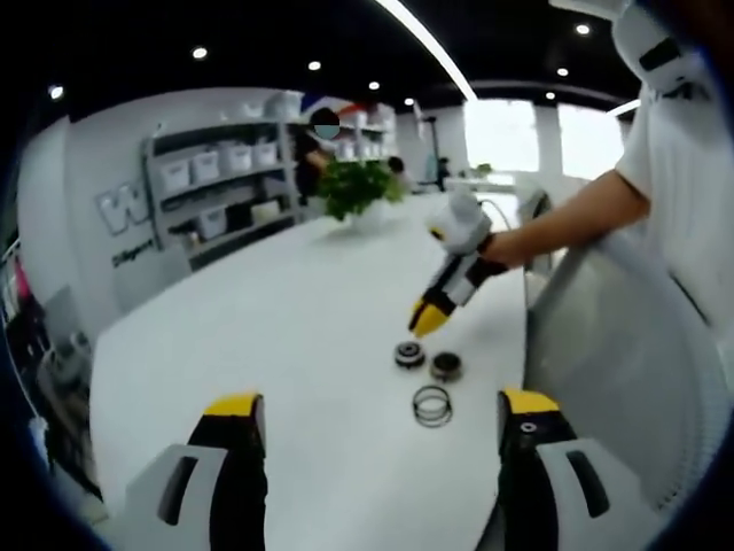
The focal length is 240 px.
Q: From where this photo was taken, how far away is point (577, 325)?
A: Roughly 0.246 m from the viewpoint.
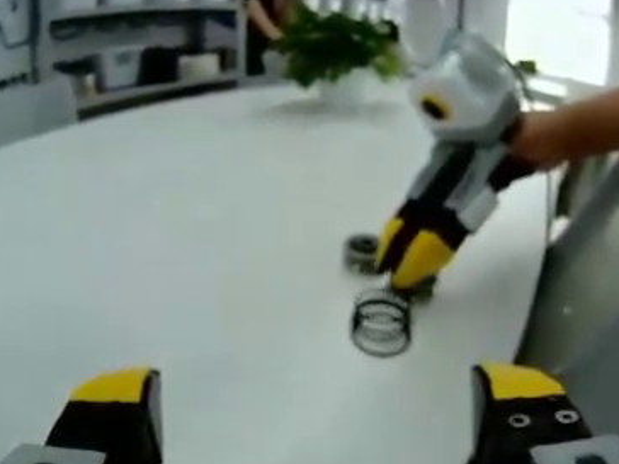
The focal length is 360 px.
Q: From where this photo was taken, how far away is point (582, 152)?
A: Roughly 0.261 m from the viewpoint.
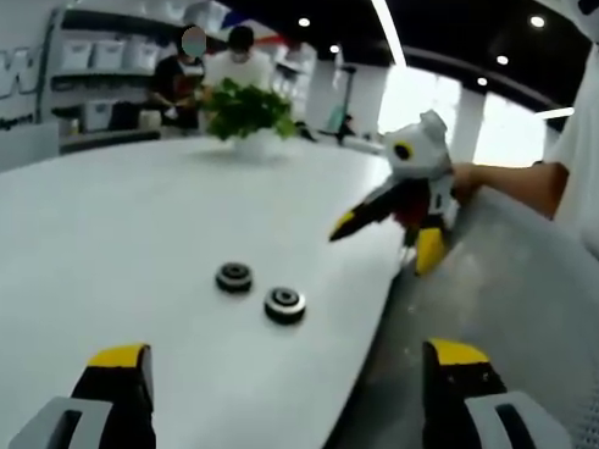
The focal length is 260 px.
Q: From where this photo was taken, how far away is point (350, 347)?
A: Roughly 0.238 m from the viewpoint.
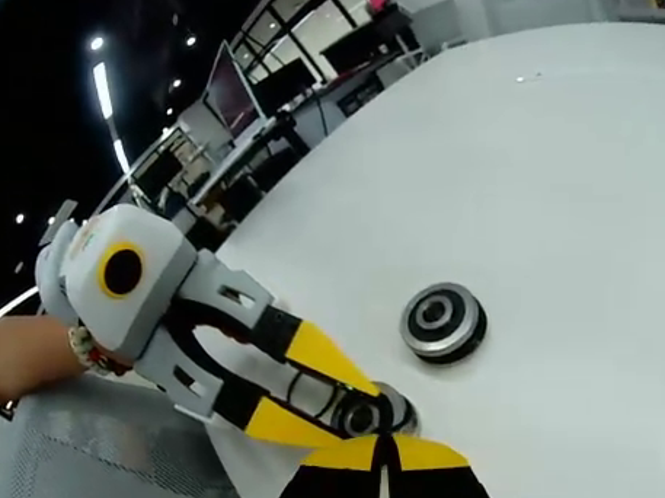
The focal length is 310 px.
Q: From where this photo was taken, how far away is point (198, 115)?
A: Roughly 4.533 m from the viewpoint.
